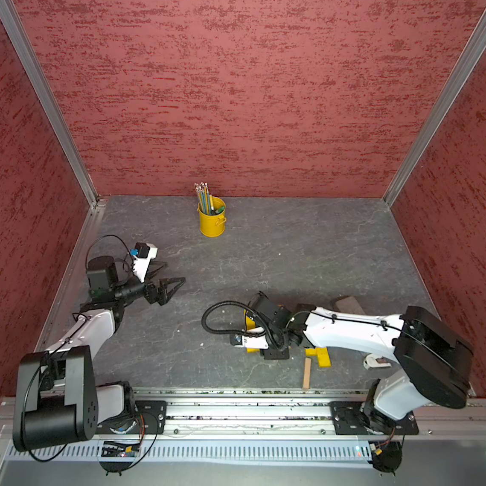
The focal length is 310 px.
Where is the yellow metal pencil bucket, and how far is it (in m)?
(213, 225), 1.068 m
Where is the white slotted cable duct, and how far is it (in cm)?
(148, 450), 70.5 cm
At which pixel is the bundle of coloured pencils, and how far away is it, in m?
(205, 200), 1.043 m
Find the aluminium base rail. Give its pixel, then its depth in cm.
(278, 421), 76.0 cm
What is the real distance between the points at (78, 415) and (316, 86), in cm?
95.5
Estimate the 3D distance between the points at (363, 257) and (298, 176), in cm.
37.4
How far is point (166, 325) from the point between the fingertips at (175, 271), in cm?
18.1
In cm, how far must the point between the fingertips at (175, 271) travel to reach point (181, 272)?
18.4
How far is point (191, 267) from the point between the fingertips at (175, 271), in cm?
19.0
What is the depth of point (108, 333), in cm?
62.0
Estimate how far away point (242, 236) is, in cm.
112.2
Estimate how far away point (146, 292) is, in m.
0.77
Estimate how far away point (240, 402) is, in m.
0.79
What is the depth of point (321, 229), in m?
1.15
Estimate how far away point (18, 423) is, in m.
0.41
